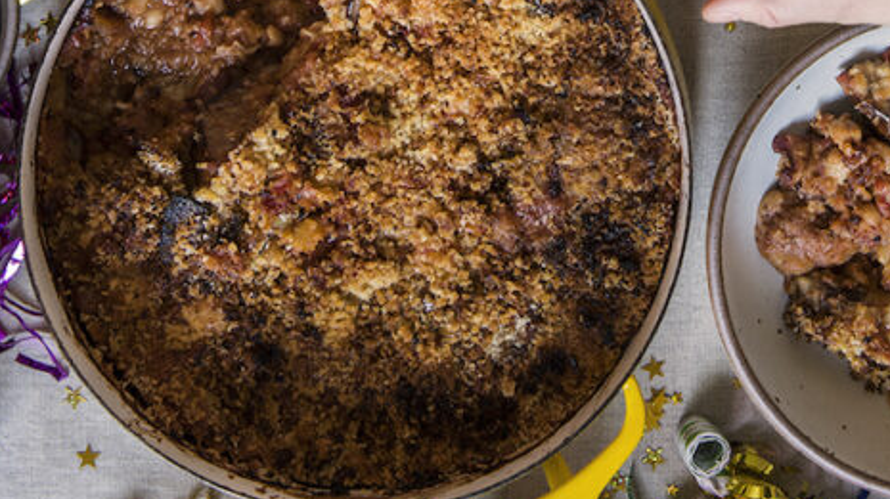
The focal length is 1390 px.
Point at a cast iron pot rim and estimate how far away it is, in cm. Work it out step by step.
Pixel: (261, 486)
Endpoints: (31, 108), (640, 354)
Apparent size = √((640 − 31)² + (354 − 108)²) = 657 px
Real size ≈ 29.9 cm
Depth = focal length × real size ÷ apparent size = 1390 × 29.9 ÷ 657 = 63.3 cm
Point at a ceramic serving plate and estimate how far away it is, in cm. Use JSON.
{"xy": [867, 415], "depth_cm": 68.0}
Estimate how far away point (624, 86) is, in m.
0.651
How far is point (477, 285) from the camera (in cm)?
66.0
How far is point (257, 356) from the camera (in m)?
0.659
